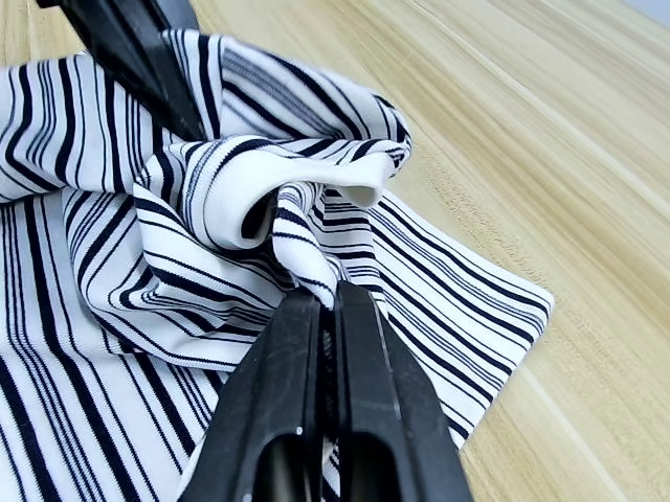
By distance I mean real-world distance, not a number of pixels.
distance between pixel (606, 115) and pixel (407, 300): 311 mm
distance between pixel (227, 144) and pixel (635, 151): 344 mm
distance between pixel (540, 480) and pixel (604, 469): 30 mm
pixel (407, 300) depth: 150 mm
range to pixel (627, 143): 272 mm
pixel (635, 151) vs pixel (227, 144) depth delta: 175 mm
